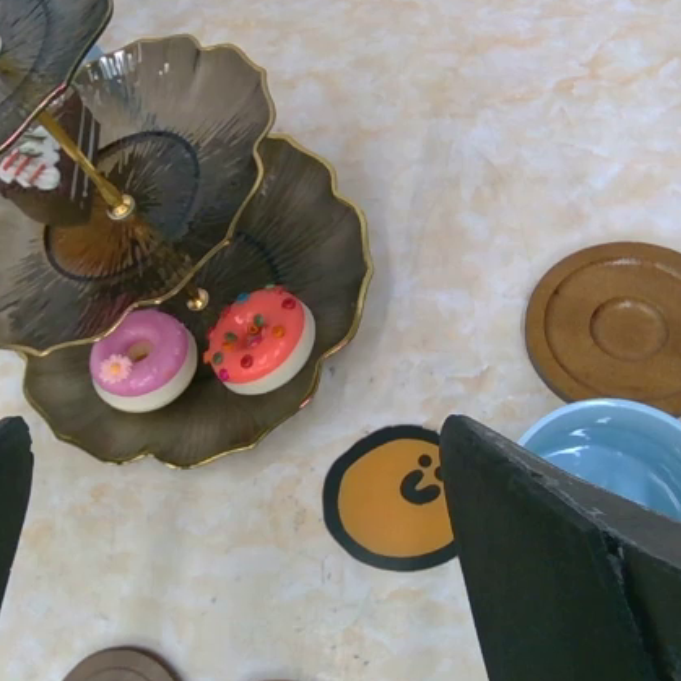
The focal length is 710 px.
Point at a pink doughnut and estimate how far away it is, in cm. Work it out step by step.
Position in the image: (145, 351)
Opposite edges: (102, 399), (184, 329)
Size in the image = sqrt((184 - 102)^2 + (399 - 329)^2) = 108 px
Real size: about 6.7 cm
Distance from the camera = focal length * real size / size in the image = 710 * 6.7 / 108 = 44.0 cm
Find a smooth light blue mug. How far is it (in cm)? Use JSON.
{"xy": [615, 441], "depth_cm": 34.0}
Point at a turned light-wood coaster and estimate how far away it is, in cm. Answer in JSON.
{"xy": [634, 322], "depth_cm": 39.6}
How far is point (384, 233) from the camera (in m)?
0.475
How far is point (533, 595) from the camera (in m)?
0.102
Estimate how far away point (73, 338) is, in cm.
32.1
